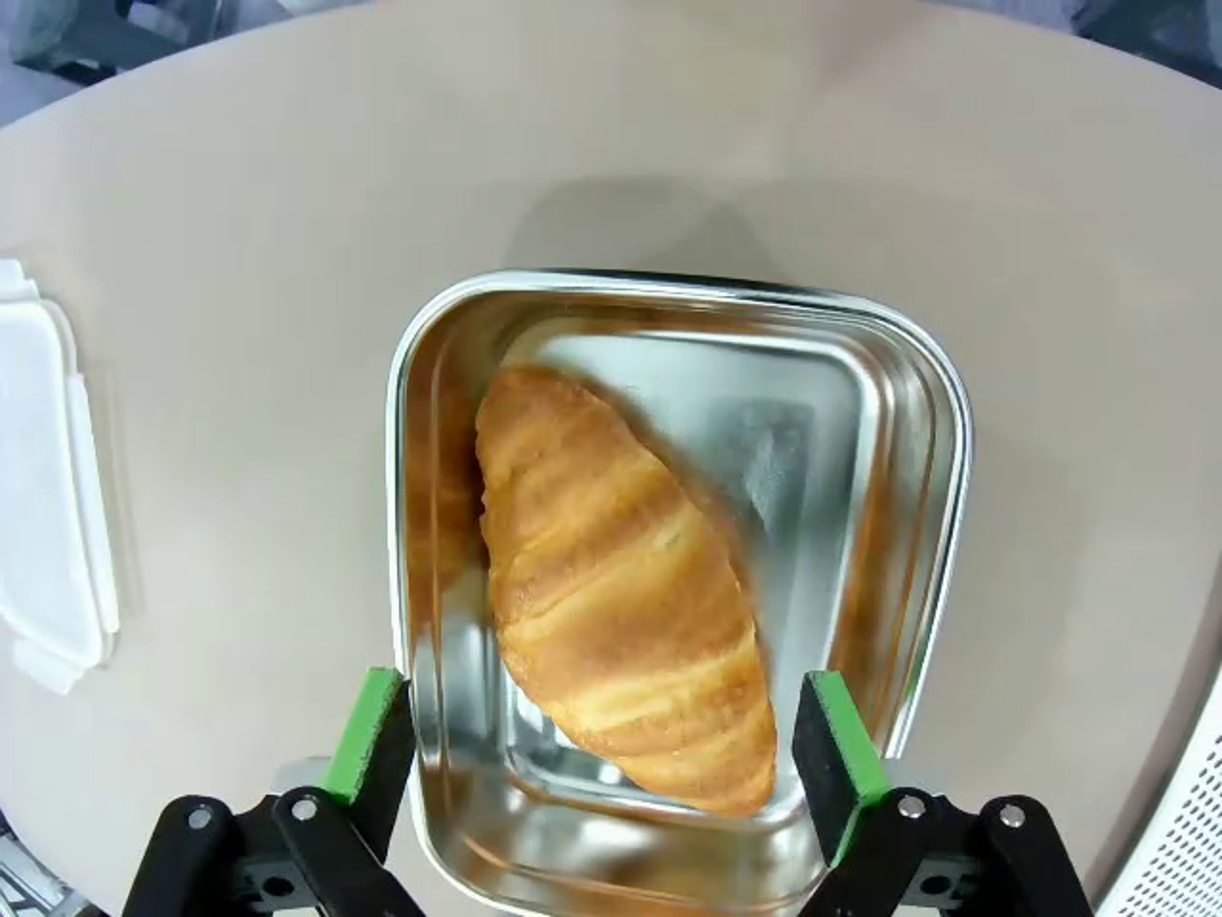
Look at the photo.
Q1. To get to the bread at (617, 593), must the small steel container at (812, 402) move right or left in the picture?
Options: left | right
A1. left

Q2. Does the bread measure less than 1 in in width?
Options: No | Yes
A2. No

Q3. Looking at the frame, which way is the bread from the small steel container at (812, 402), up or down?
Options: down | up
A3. down

